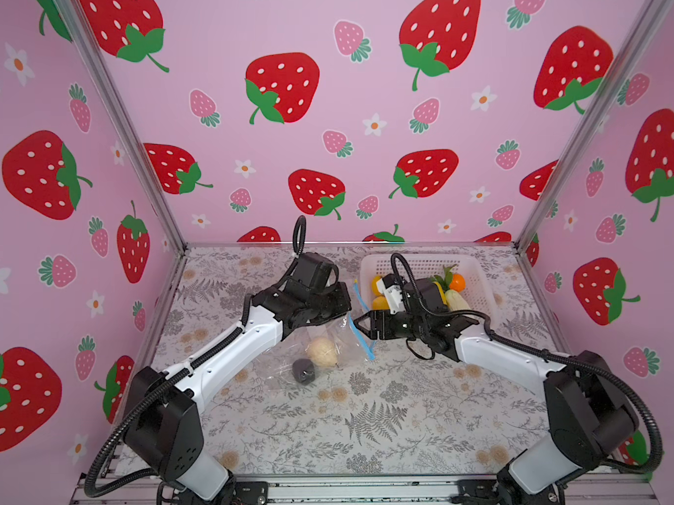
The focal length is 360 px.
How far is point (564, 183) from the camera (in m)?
1.053
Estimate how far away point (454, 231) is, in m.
1.244
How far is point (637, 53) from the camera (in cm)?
79.5
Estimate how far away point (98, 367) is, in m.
0.837
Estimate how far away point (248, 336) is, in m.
0.527
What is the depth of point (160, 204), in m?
1.111
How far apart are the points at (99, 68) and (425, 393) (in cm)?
108.6
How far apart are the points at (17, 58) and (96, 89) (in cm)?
21.5
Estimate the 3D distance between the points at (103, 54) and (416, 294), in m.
0.882
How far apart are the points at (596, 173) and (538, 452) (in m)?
0.752
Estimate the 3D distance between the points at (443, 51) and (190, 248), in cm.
96.1
